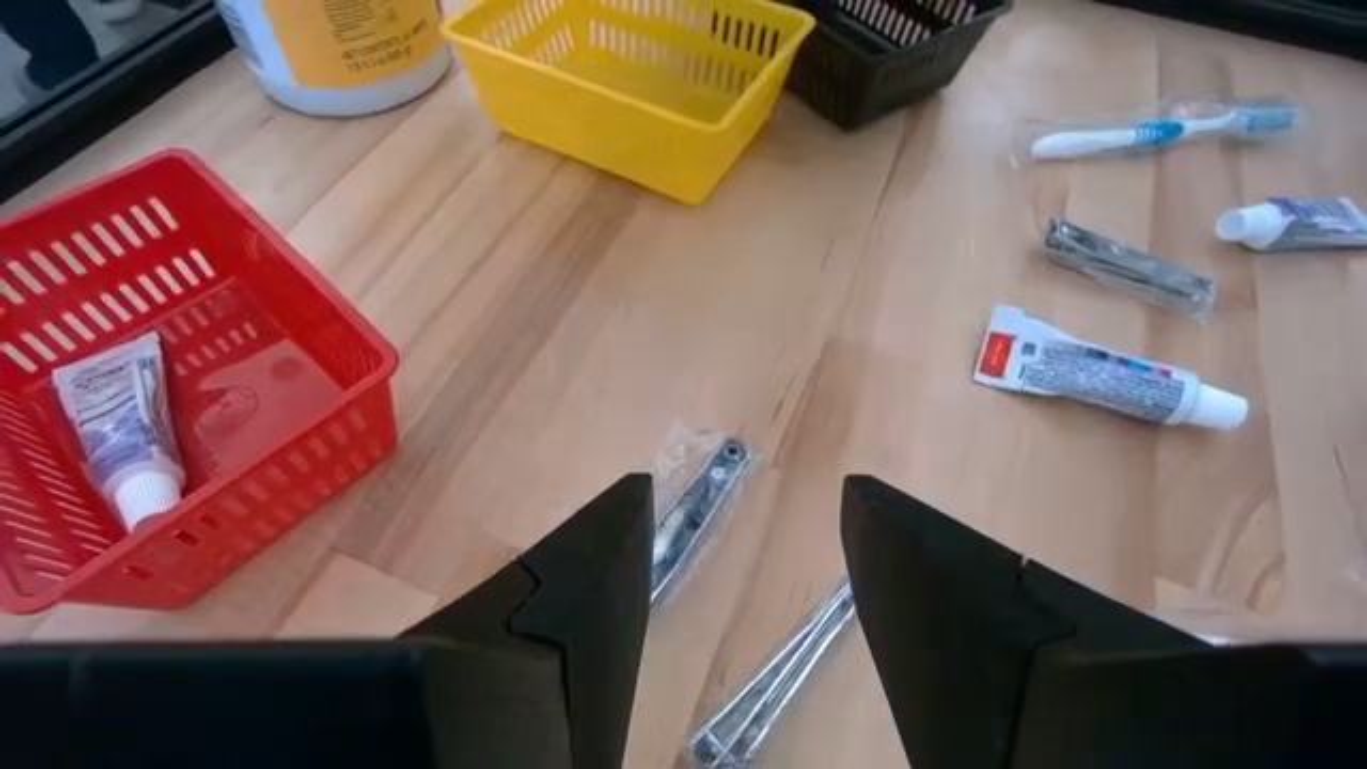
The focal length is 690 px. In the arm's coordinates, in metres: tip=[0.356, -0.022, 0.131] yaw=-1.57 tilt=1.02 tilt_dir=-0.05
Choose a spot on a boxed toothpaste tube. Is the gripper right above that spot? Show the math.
Boxed toothpaste tube: pixel (1107, 372)
Going straight down, the gripper lands at: (689, 718)
Gap right in the picture ~ 0.165 m
Gap up in the picture ~ 0.124 m
Picture right, in the arm's axes = (cos(yaw), sin(yaw)) = (cos(-1.57), sin(-1.57)) = (0.001, -1.000)
Picture up, in the arm's axes = (-sin(yaw), cos(yaw)) = (1.000, 0.001)
Move = gap right * picture right + gap up * picture up = 0.165 * (0.001, -1.000) + 0.124 * (1.000, 0.001) = (0.124, -0.165) m
Target = tip + move = (0.356, -0.022) + (0.124, -0.165) = (0.480, -0.187) m
Distance to move = sqrt(0.124**2 + (-0.165)**2) = 0.206 m
Lined up (within 0.02 m)? 0.206 >= 0.02, so no
